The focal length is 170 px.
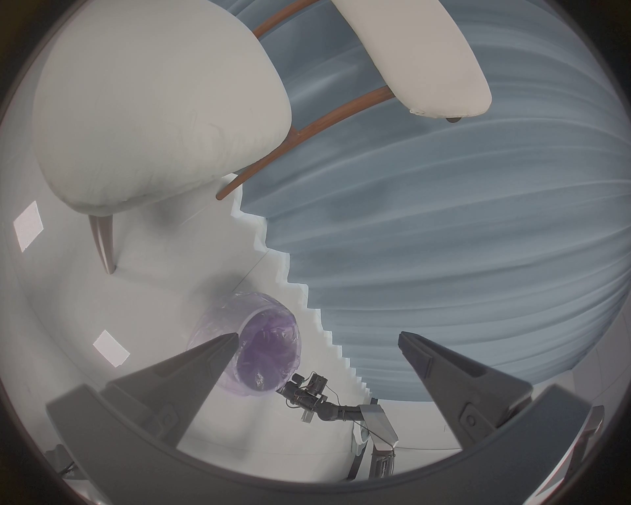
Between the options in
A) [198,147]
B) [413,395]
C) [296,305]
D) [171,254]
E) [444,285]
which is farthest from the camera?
[413,395]

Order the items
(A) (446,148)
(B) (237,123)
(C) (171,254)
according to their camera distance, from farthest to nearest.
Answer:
(C) (171,254) → (A) (446,148) → (B) (237,123)

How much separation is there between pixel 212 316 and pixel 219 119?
38.3 cm

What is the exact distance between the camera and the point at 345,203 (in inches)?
20.58

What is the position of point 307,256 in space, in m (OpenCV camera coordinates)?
(-0.035, 0.016, 0.745)

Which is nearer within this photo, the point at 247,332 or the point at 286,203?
the point at 247,332

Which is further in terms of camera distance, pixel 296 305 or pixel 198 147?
pixel 296 305

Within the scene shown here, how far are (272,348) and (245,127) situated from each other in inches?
19.30

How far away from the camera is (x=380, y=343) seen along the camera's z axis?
893 mm

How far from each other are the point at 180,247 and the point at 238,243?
21.8 cm

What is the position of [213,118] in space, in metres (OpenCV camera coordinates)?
(-0.091, -0.121, 0.112)

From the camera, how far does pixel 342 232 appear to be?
1.771 ft

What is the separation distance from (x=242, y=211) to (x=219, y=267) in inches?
8.97

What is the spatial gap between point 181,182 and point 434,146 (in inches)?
19.16

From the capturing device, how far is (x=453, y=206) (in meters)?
0.35

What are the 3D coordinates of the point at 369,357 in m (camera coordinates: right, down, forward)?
(0.381, 0.736, 1.045)

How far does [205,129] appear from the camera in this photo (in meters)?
0.11

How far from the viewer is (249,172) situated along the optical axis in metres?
0.44

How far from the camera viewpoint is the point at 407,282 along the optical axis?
2.113 ft

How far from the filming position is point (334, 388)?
1.01 metres

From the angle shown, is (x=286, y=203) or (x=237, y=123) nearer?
(x=237, y=123)

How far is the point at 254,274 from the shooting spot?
26.13 inches

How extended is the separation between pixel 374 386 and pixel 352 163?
73.79 inches
